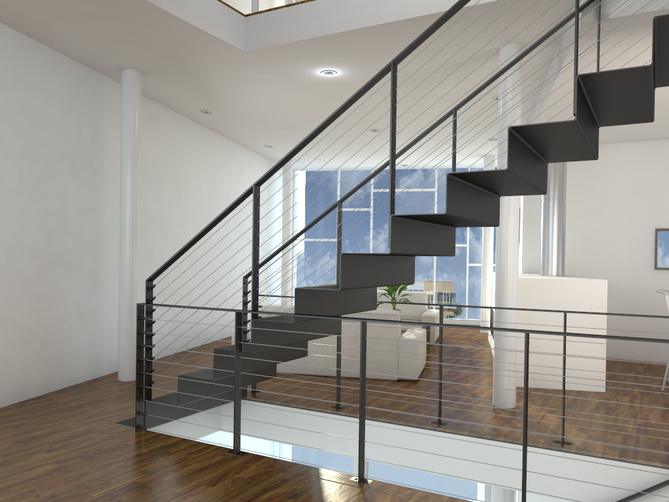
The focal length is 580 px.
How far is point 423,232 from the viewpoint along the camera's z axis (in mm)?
2849

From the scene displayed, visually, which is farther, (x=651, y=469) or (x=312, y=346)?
(x=312, y=346)

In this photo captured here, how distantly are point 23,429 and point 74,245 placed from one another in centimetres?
153

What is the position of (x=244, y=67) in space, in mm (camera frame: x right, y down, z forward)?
(-678, -1498, 4373)

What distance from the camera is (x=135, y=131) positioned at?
14.7 ft

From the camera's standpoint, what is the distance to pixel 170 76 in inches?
181

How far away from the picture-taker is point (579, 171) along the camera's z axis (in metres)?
6.09

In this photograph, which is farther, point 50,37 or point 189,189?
point 189,189

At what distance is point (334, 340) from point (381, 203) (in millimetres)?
4778

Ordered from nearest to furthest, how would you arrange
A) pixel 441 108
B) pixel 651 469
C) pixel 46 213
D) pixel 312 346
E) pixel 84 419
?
pixel 651 469, pixel 84 419, pixel 46 213, pixel 312 346, pixel 441 108

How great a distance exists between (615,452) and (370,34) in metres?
2.81

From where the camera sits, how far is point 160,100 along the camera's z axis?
5345 millimetres

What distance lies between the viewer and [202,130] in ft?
20.7

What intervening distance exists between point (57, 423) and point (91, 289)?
1.41m

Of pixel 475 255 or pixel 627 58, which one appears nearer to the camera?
pixel 627 58

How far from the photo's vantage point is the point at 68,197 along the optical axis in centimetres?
423

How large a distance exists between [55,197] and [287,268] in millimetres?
4576

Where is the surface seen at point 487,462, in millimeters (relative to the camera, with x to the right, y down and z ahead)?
(852, 1091, 3221)

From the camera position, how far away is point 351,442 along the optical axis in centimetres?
364

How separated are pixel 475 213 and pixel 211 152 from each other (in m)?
4.42

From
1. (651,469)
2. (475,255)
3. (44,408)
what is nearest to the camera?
(651,469)

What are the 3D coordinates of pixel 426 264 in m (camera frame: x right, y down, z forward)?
(1.44, -0.03, 9.05)

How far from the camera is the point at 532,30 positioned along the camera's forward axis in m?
3.59
